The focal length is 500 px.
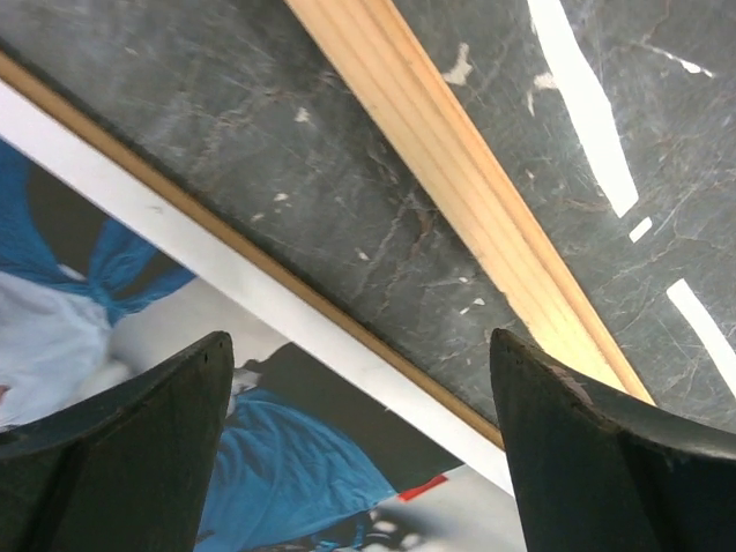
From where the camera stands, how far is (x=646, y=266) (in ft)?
0.536

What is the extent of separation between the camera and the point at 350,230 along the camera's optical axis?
0.162m

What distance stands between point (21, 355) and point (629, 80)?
22.7 cm

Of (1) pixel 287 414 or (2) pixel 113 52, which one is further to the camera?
(1) pixel 287 414

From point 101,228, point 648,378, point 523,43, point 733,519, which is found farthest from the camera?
point 648,378

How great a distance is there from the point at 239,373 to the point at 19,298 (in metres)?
0.083

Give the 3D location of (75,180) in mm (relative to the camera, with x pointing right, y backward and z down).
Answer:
(-92, -155, -30)

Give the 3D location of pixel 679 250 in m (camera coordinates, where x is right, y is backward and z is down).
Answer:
(0.100, -0.160, -0.008)

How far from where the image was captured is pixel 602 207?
0.508 feet

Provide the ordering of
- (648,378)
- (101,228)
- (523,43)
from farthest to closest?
(648,378) → (101,228) → (523,43)

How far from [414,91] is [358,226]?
45 millimetres

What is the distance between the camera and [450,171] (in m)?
0.149

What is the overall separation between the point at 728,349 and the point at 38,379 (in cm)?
25.8

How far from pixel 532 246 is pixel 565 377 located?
0.218 feet

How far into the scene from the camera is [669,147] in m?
0.146

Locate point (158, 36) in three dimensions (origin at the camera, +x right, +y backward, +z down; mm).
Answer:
(-58, -138, -67)

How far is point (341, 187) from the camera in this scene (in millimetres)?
156

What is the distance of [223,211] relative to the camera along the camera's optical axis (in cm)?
16.1

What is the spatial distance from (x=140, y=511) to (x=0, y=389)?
0.505 feet

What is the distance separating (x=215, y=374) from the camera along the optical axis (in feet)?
0.423

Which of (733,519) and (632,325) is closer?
(733,519)

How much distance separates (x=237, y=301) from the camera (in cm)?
17.4

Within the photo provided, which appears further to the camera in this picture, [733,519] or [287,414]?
[287,414]
